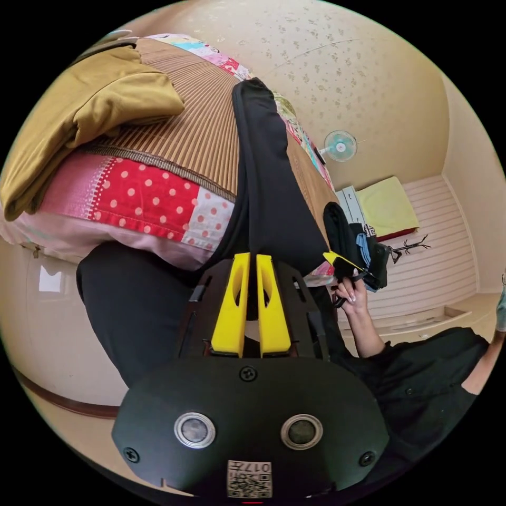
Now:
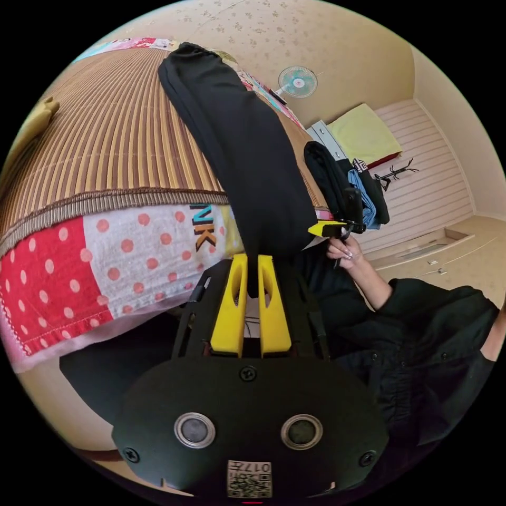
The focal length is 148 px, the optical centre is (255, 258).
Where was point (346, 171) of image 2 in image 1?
[356, 233]
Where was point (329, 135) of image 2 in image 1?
[355, 201]
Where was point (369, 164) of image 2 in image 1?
[385, 235]
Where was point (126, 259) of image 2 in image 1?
[208, 218]
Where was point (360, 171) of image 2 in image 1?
[368, 235]
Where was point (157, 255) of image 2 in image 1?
[222, 226]
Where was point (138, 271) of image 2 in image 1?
[210, 228]
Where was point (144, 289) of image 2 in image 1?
[206, 239]
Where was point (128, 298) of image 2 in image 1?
[196, 238]
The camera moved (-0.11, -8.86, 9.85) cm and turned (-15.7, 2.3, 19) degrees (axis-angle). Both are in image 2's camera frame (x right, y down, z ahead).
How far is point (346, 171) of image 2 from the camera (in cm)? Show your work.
Match in image 1: (356, 233)
Lens distortion: too large to triangulate
Depth by eye ~ 60.8 cm
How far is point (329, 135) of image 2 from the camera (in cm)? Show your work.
Match in image 1: (355, 201)
Lens distortion: too large to triangulate
Depth by eye ~ 159.1 cm
